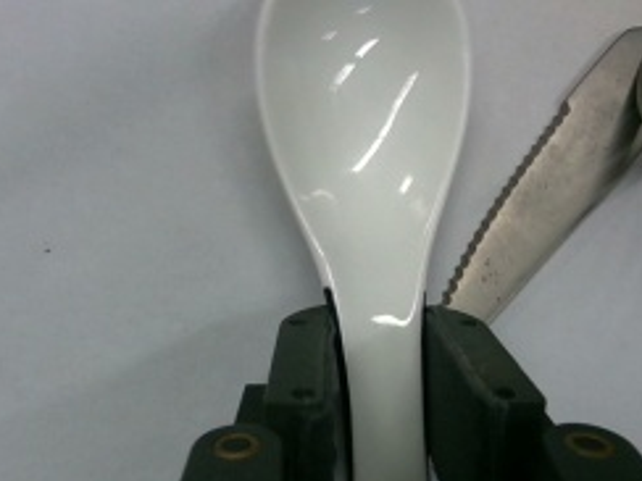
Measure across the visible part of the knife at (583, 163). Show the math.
Physical size ≈ 1.9 cm
Edges: (543, 133), (613, 185)
Apparent size = sqrt((613 - 543)^2 + (185 - 133)^2) = 87 px
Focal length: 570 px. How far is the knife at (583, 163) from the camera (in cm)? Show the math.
Depth = focal length * physical size / apparent size = 570 * 1.9 / 87 = 12.4 cm
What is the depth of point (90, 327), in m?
0.110
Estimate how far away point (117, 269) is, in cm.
11.3
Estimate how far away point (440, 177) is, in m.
0.102
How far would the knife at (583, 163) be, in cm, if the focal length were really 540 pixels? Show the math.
Depth = focal length * physical size / apparent size = 540 * 1.9 / 87 = 11.8 cm
